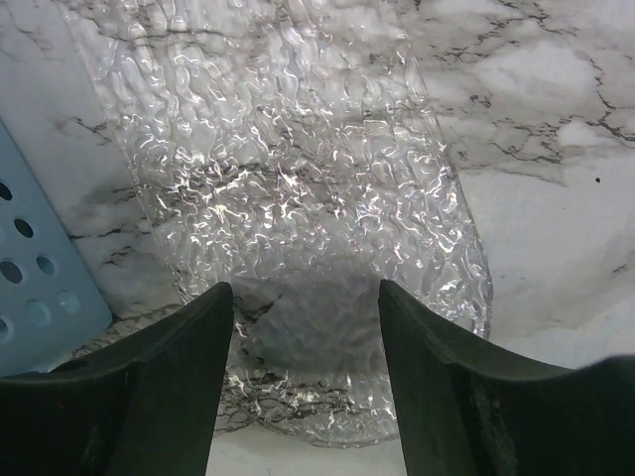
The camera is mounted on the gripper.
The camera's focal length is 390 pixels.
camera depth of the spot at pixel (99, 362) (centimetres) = 7.6
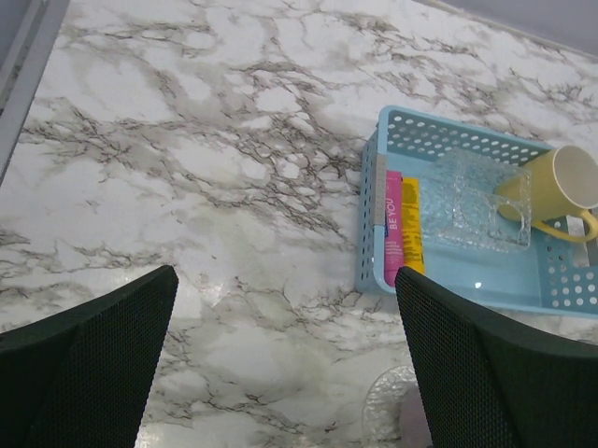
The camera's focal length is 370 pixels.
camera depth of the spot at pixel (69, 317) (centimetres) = 9.3
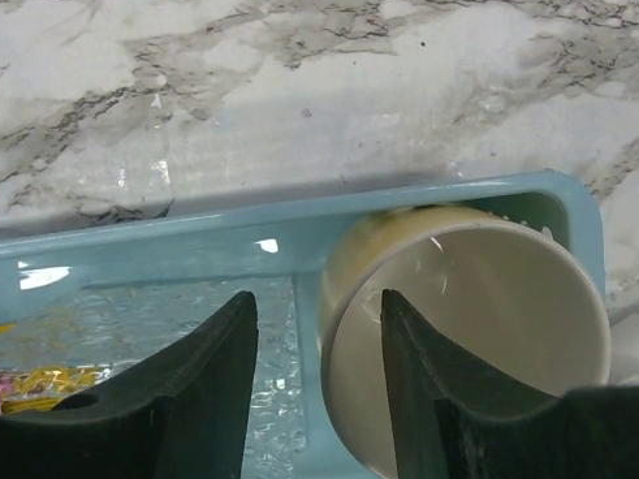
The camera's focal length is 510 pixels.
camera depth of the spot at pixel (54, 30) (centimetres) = 22.1
